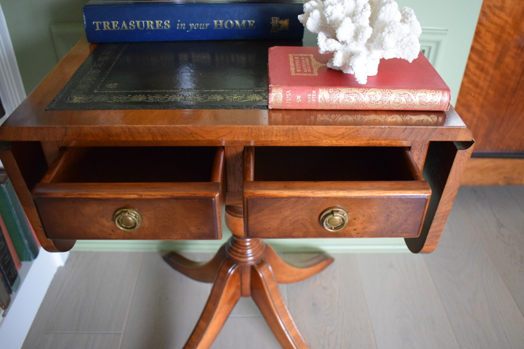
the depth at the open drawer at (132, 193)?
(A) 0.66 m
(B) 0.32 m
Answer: A
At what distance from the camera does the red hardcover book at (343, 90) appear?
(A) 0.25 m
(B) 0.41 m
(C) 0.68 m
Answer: C
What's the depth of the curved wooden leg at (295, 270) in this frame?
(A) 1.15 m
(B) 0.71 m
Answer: A
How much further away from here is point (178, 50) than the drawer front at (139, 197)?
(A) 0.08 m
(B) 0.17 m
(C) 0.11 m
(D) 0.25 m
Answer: B
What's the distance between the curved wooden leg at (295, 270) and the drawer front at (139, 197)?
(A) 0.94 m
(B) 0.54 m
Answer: B
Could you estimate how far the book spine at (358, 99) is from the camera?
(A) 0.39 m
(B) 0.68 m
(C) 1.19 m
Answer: B
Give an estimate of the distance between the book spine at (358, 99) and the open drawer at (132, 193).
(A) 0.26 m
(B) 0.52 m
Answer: A
